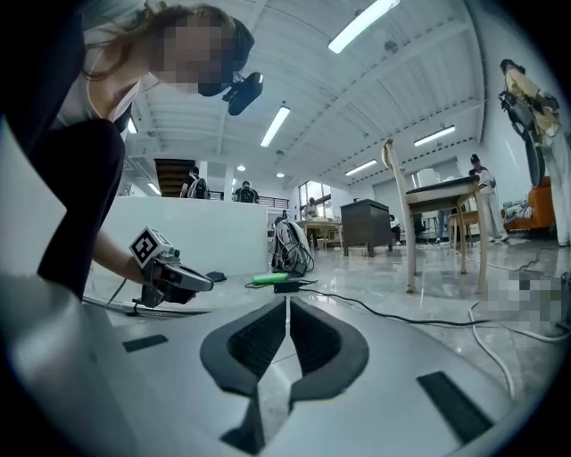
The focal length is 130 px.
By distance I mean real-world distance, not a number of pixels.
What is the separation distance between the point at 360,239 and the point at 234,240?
5.129 ft

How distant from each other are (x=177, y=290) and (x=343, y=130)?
3.981 metres

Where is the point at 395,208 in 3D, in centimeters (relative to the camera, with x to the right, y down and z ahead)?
(393.6, -77.0, 408.5)

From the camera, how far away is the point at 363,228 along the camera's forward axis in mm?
1660

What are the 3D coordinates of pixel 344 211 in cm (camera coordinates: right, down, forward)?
(86.4, -26.3, 190.8)

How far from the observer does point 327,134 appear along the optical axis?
294.2 centimetres

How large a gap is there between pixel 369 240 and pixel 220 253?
1.685 metres

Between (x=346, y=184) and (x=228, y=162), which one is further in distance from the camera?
(x=346, y=184)

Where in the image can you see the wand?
(107, 309)

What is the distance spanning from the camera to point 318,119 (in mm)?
2404

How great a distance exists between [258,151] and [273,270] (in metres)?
3.678

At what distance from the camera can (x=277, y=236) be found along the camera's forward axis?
3.630 feet

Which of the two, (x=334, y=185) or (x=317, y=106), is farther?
(x=334, y=185)

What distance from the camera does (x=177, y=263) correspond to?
26.7cm

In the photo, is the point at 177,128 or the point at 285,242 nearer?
the point at 285,242

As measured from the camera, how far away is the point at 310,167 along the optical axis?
178.06 inches

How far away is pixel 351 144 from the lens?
3232 mm

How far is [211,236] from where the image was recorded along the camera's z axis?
3.068 ft
